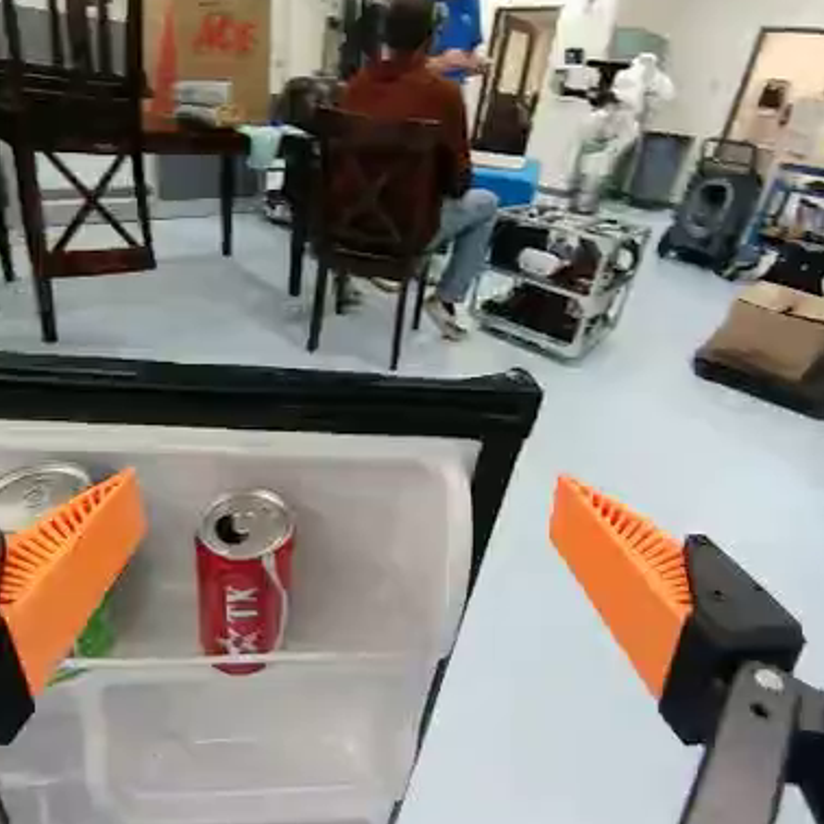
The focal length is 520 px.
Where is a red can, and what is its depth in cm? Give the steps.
Position in the image: (247, 578)
Opposite edges: (234, 654), (249, 492)
Size in pixels = √((249 − 234)² + (654 − 492)²) = 163 px
True size ≈ 9.3 cm
Distance from the camera = focal length × true size / size in pixels = 520 × 9.3 / 163 = 29.7 cm
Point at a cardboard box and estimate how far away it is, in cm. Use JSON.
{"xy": [779, 336], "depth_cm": 223.9}
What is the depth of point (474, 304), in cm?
264.8
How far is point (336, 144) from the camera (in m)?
1.791
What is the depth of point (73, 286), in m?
2.431
